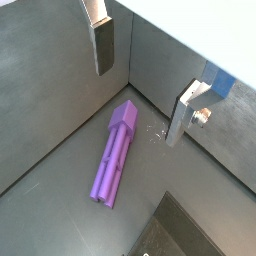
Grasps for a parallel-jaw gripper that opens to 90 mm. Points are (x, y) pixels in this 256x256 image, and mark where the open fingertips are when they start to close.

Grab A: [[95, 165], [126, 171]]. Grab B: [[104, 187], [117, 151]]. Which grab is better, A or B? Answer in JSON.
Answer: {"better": "A", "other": "too_narrow"}

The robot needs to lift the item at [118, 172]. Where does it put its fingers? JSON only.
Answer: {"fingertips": [[100, 148], [130, 159]]}

